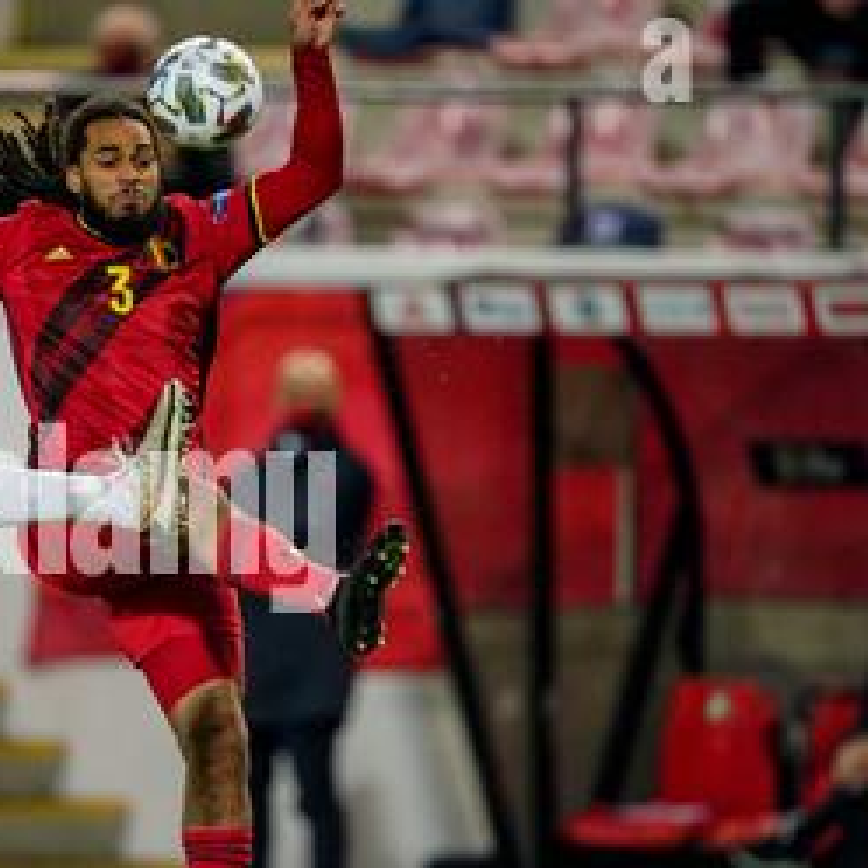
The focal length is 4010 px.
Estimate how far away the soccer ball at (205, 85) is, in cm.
986.7
